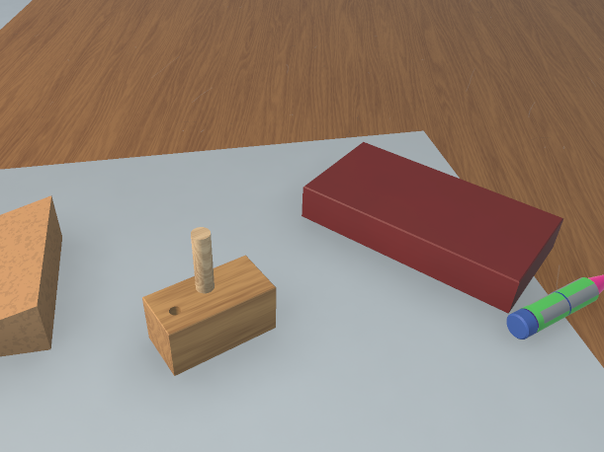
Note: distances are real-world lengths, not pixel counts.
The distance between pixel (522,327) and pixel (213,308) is 0.184 metres.
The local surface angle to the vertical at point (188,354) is 0°.
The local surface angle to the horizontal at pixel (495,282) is 90°.
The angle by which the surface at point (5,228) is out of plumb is 72°.
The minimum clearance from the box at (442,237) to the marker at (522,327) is 0.006 metres.
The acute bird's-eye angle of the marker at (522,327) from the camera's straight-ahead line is 56°.
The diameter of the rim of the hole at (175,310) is 0.007 metres.
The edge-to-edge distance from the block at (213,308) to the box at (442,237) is 0.089 metres.
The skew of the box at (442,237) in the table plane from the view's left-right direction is 36°.
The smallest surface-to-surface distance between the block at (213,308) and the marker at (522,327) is 0.141 metres.
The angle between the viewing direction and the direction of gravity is 52°.
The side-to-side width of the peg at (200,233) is 0.011 metres.
